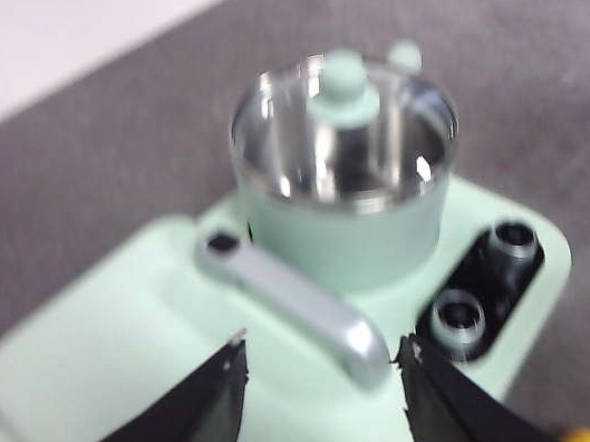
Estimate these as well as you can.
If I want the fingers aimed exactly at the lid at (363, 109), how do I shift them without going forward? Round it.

That's 2 cm to the right and 3 cm up.

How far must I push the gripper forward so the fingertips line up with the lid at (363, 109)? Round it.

Still 23 cm.

